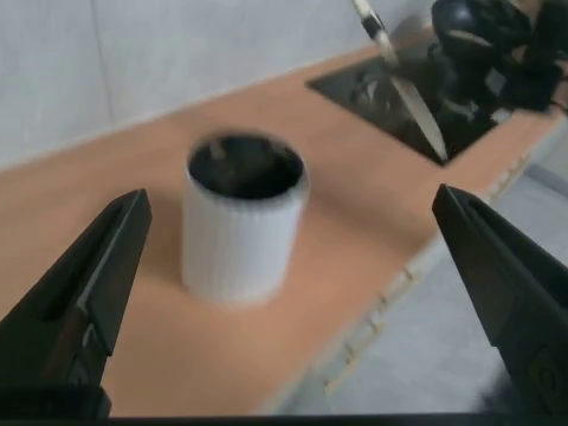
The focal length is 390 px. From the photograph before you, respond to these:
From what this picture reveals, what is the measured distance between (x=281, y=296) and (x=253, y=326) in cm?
6.5

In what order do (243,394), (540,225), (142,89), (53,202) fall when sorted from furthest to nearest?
1. (540,225)
2. (142,89)
3. (53,202)
4. (243,394)

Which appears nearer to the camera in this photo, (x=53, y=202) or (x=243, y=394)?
(x=243, y=394)

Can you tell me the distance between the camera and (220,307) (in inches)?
21.31

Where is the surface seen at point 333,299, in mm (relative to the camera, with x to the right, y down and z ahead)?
(73, 131, 586)

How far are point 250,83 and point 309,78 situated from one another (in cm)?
17.5

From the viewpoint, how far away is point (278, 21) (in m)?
0.944

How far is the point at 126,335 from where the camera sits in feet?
1.594

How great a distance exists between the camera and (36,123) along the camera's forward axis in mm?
660

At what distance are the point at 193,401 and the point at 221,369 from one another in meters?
0.051

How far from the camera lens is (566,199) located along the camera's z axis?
2.295m

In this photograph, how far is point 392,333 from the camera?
1472 mm

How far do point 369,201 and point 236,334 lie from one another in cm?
38.7

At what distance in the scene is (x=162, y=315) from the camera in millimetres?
516

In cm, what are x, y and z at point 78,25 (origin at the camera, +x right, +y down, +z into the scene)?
(-33.8, -30.9, 61.6)

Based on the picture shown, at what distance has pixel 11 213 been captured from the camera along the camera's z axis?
0.587m

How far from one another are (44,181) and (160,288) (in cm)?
30.5

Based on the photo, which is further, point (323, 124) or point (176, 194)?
point (323, 124)

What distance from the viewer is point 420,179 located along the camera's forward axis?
848 millimetres

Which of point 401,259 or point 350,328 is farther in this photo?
point 401,259

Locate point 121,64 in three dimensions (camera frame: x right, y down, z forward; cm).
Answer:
(-30.8, -28.1, 71.4)

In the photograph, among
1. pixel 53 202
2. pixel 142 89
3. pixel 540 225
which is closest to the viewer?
pixel 53 202

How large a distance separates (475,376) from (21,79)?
63.72 inches
